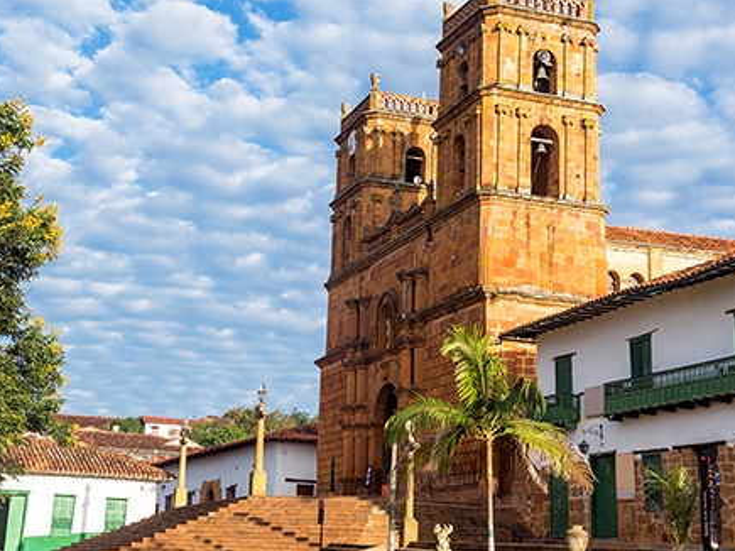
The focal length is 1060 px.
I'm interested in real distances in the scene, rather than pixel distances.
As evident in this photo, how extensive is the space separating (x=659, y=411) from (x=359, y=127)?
22.2 m

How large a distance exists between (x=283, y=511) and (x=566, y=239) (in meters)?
11.9

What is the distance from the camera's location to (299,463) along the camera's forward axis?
4721 centimetres

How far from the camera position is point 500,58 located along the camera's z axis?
111 feet

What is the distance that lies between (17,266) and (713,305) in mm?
14526

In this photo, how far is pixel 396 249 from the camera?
125 feet

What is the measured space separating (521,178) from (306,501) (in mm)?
11744

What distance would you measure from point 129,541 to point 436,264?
12952 millimetres

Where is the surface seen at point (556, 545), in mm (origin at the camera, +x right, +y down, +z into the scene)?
(4261, 6070, 24068)

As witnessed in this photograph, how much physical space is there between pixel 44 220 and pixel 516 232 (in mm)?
16705

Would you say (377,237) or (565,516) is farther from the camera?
(377,237)

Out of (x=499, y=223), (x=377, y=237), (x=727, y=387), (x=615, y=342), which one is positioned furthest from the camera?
(x=377, y=237)

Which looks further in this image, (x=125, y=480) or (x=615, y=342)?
(x=125, y=480)

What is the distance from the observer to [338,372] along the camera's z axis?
1642 inches

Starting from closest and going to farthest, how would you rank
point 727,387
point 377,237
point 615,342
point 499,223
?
point 727,387
point 615,342
point 499,223
point 377,237

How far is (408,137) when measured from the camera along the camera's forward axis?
43.4 m

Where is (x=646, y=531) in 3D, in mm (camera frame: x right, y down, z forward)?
(6322, 5807, 24292)

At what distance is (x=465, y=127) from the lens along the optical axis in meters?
34.3

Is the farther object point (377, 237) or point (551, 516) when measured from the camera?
point (377, 237)

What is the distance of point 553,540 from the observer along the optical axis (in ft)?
89.1

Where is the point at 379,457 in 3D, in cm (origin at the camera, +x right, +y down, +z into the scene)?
(42, 644, 3777)

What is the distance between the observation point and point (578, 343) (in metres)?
27.9

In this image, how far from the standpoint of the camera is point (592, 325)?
89.8ft
